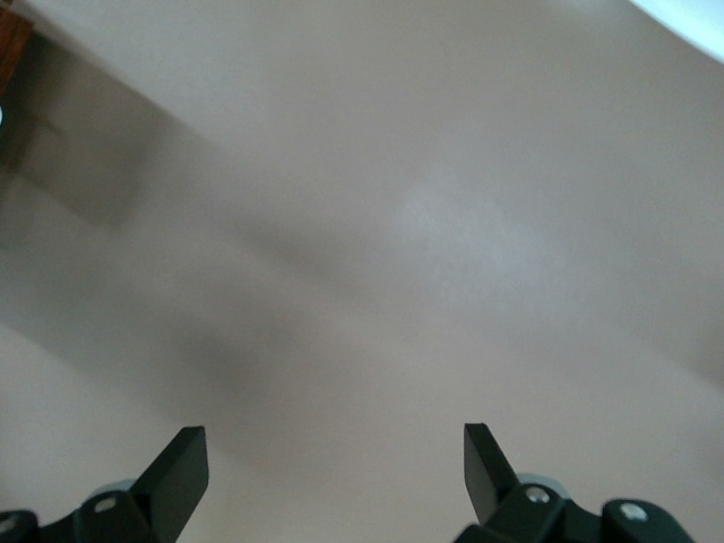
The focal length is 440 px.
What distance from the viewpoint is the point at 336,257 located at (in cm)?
53.1

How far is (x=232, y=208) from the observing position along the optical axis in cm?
53.6

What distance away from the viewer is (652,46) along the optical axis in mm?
477

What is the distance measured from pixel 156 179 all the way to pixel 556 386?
0.55 meters

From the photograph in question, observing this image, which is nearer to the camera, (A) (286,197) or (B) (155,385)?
(A) (286,197)

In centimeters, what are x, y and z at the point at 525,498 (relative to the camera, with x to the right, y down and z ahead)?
(3.8, 5.3, 10.3)

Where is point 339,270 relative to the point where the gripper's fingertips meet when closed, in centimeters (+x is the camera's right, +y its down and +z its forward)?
(-1.9, -6.3, 36.9)

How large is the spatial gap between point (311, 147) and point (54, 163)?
331 millimetres

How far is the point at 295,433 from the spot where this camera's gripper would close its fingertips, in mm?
428

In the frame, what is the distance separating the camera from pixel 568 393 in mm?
523

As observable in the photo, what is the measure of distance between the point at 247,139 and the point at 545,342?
0.43 meters

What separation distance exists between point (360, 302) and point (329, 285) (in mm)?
43

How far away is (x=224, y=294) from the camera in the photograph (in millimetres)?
548

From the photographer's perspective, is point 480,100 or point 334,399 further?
point 334,399

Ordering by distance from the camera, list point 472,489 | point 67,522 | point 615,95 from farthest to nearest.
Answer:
point 615,95
point 472,489
point 67,522

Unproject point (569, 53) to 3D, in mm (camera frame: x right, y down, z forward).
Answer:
(229, -246, 485)

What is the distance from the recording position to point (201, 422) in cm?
56.8

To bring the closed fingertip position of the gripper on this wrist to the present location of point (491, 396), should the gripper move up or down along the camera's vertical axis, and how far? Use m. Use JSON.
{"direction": "down", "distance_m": 0.090}

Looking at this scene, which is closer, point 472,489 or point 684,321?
point 472,489

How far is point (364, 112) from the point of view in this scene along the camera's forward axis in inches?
20.13

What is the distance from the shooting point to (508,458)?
0.54 metres

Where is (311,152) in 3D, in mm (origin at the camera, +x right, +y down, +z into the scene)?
(-63, -144, 521)

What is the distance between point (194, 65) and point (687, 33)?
55.8cm

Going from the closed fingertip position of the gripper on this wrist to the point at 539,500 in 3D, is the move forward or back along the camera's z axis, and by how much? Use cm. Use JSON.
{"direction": "back", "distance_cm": 6.3}

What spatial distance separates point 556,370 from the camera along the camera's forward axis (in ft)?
1.71

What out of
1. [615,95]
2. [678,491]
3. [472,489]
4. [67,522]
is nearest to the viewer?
[67,522]

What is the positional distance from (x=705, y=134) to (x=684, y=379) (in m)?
0.28
